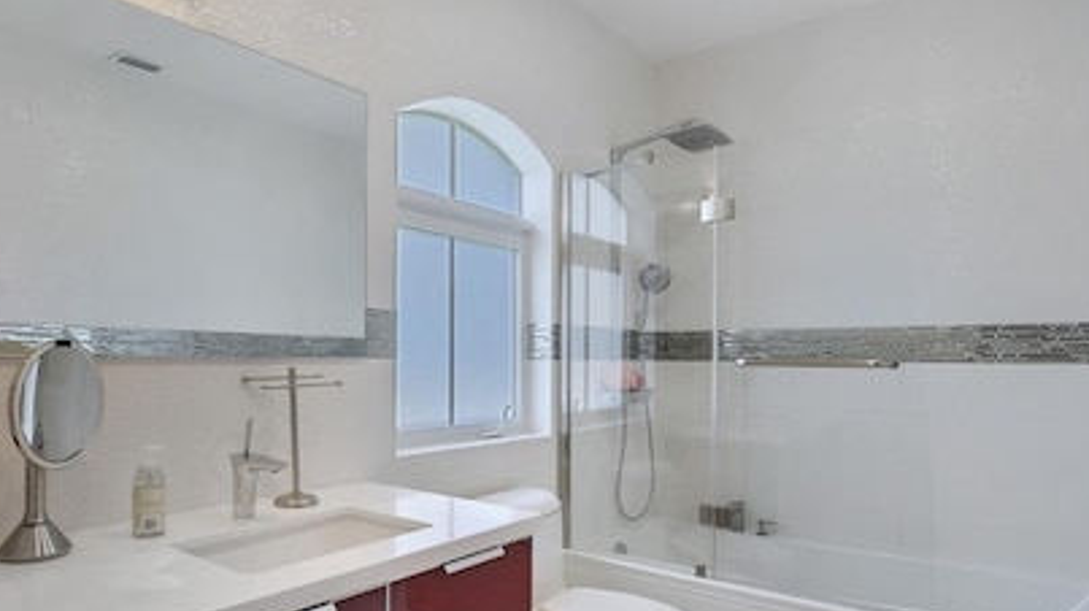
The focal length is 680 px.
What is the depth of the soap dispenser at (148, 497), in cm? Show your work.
Edges: (149, 445), (149, 538)
Physical span ~ 19.2 cm
Apparent span = 538 - 445 = 93 px
Depth = focal length * physical span / apparent span = 680 * 19.2 / 93 = 140.4 cm
